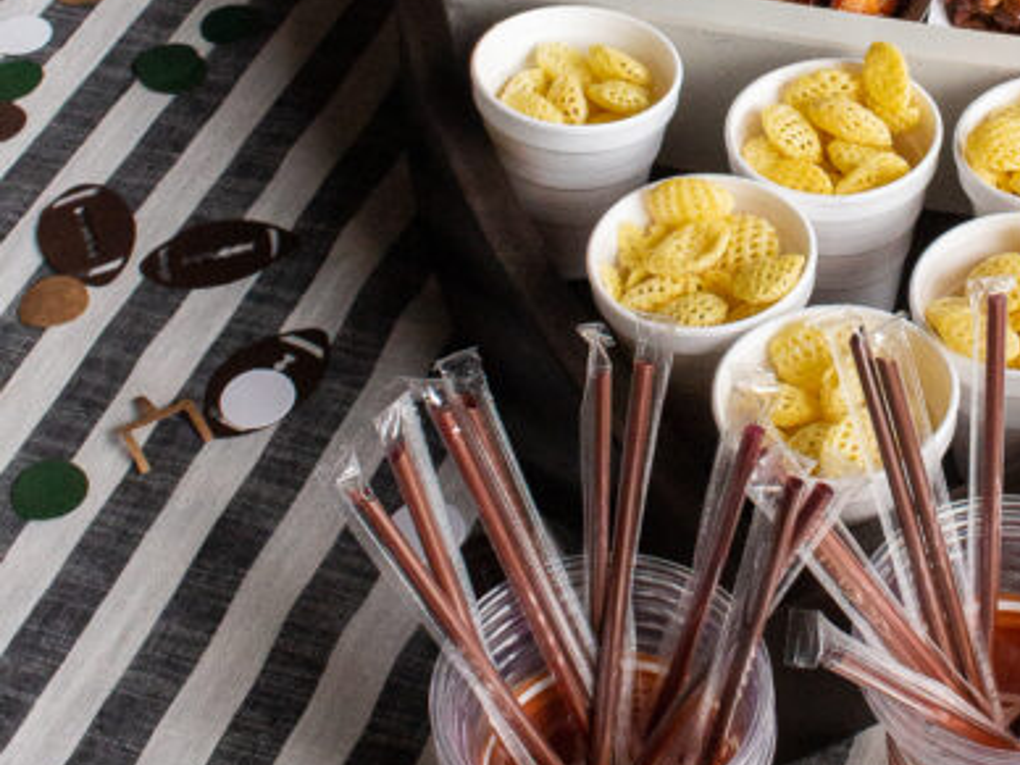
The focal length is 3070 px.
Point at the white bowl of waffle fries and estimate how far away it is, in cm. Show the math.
Location: (842, 159)
Edges: (811, 64), (892, 303)
Apparent span = sqrt((892 - 811)^2 + (303 - 64)^2) = 252 px
Real span ≈ 9.8 cm
Distance = focal length * real span / apparent span = 3070 * 9.8 / 252 = 119.4 cm
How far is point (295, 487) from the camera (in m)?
1.181
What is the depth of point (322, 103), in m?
1.350
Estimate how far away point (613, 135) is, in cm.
118.6
